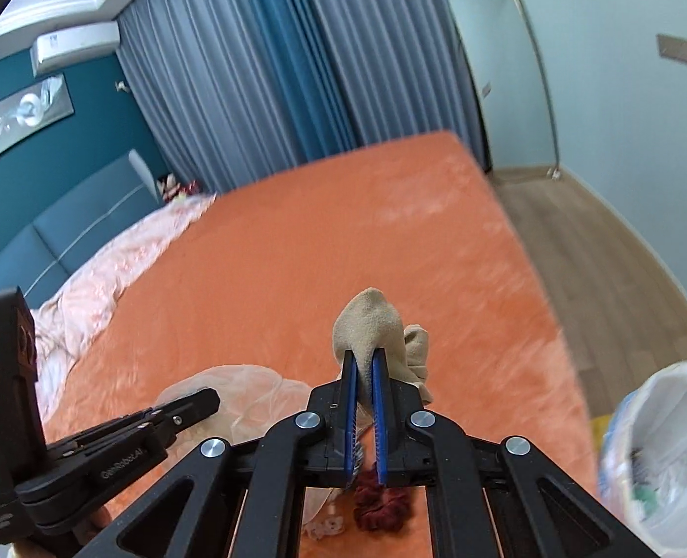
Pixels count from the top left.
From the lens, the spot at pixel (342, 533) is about twenty-five centimetres away.
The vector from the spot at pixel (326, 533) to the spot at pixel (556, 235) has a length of one hundred forty-five centimetres.
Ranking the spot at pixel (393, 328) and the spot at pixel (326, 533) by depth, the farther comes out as the spot at pixel (326, 533).
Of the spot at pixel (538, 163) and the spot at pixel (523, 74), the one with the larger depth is the spot at pixel (538, 163).
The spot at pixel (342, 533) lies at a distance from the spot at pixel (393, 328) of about twenty-eight centimetres.
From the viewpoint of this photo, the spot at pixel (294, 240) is eighty-four centimetres away.
